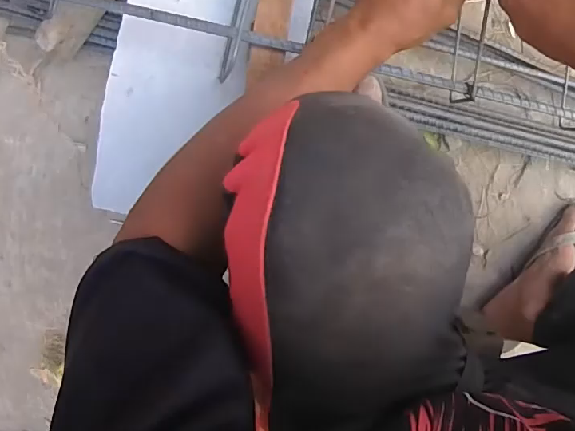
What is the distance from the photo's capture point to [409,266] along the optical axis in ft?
0.608

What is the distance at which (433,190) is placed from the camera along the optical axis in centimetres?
18.7

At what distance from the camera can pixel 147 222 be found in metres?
0.298

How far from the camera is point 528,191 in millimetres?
658

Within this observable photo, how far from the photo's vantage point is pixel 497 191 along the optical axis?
65.9 centimetres

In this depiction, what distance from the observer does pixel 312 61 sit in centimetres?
36.0

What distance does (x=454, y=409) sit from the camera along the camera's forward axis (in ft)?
0.980

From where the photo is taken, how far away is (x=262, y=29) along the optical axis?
411 mm

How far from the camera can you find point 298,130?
0.198 metres

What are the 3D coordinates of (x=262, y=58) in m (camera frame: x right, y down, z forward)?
(-0.026, -0.132, 0.414)
